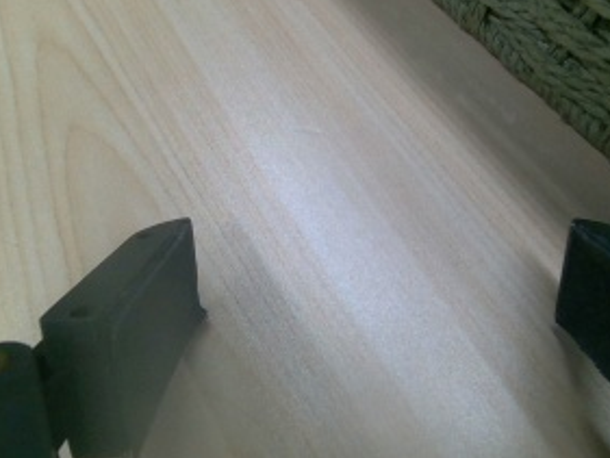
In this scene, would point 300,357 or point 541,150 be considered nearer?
point 300,357

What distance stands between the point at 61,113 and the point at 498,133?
12.1 cm

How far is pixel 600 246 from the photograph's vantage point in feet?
0.247

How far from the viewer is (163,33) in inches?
5.88

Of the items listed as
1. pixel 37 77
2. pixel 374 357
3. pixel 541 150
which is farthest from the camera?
pixel 37 77

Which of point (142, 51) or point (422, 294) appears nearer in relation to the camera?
point (422, 294)

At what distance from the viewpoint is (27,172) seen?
0.415ft

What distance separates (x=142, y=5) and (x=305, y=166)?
8.6cm

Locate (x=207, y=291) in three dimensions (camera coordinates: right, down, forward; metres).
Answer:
(-0.021, 0.014, 0.107)

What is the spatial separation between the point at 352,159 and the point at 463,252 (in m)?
0.037

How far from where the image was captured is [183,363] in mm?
100

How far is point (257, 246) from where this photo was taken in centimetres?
11.2

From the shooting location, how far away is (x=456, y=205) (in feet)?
0.371

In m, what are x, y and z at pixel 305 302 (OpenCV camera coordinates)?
(0.000, 0.016, 0.104)

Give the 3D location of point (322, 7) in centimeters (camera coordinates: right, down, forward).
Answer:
(0.6, -7.2, 15.1)

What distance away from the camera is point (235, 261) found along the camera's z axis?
11.0 cm

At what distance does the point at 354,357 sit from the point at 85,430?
52mm

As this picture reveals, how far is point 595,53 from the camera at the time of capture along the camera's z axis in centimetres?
10.4

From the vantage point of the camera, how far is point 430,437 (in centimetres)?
9.0

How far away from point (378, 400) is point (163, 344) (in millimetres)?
44

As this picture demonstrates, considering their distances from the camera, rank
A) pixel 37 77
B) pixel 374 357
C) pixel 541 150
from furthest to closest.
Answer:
1. pixel 37 77
2. pixel 541 150
3. pixel 374 357

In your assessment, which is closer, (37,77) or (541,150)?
(541,150)

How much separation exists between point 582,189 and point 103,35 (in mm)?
147
